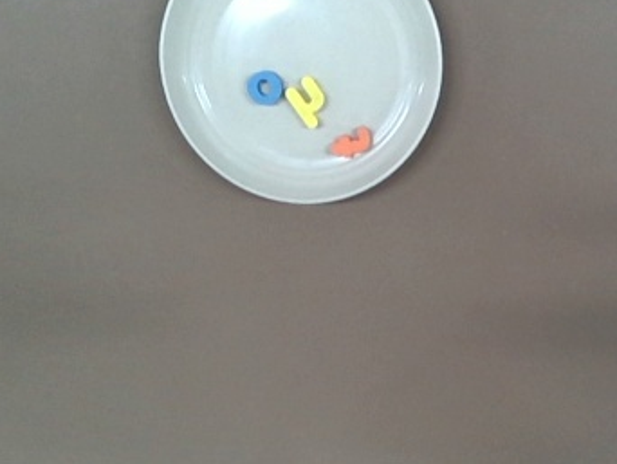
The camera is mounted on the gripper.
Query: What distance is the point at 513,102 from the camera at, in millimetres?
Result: The point at 513,102 sits about 509 millimetres away.
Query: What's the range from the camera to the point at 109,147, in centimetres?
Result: Its depth is about 56 centimetres.
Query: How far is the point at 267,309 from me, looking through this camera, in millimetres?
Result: 578 millimetres.
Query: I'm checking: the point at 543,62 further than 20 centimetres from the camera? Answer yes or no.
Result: yes
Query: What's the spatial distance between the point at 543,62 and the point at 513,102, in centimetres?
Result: Just about 4 centimetres.
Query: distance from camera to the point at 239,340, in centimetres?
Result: Estimated at 59 centimetres.
